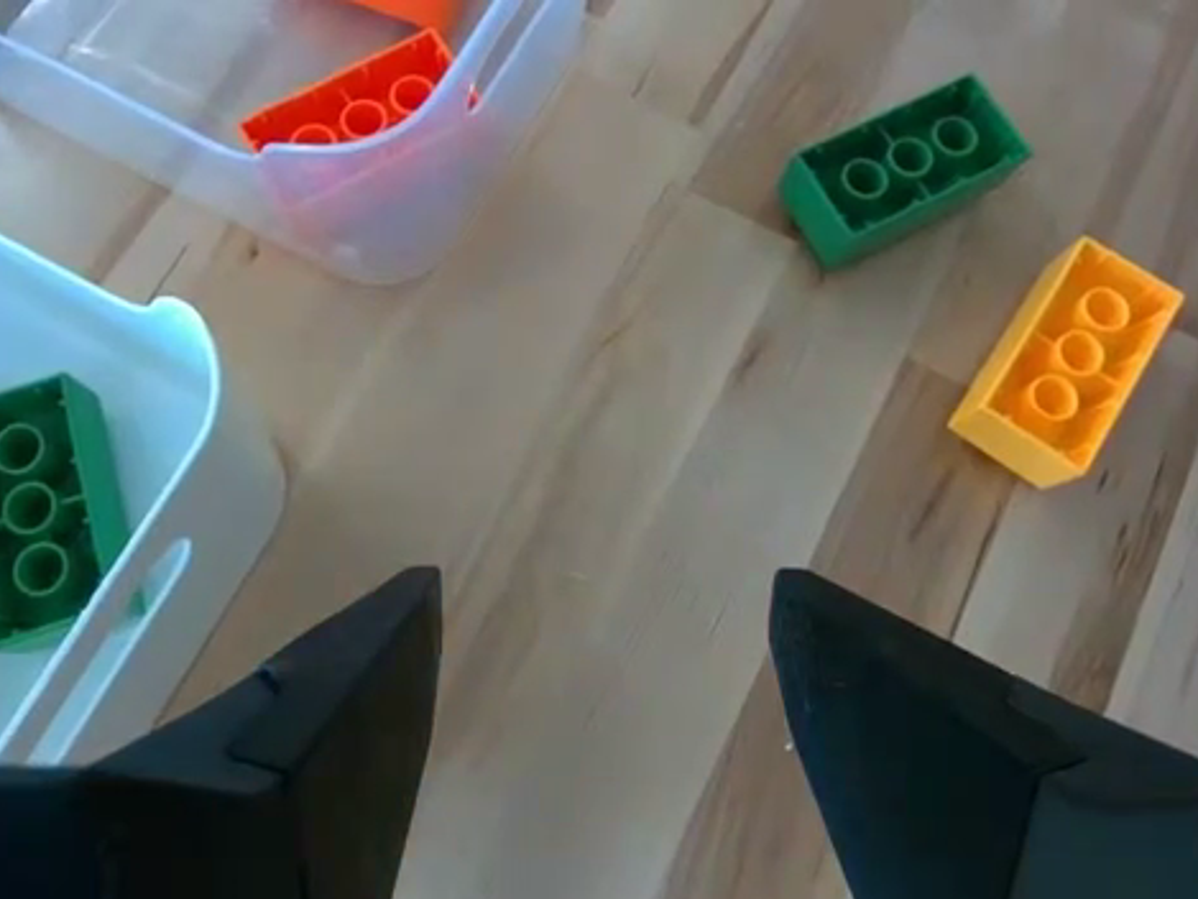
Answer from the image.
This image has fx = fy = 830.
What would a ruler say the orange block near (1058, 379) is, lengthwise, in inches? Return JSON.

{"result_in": 2.7}

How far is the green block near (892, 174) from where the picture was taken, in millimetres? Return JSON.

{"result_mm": 239}

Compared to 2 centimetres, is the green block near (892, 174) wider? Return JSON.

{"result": true}

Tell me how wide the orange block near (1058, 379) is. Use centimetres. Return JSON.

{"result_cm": 3.5}

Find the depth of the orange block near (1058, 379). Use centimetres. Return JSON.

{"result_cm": 22.3}

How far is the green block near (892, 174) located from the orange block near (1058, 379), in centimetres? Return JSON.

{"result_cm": 7.4}

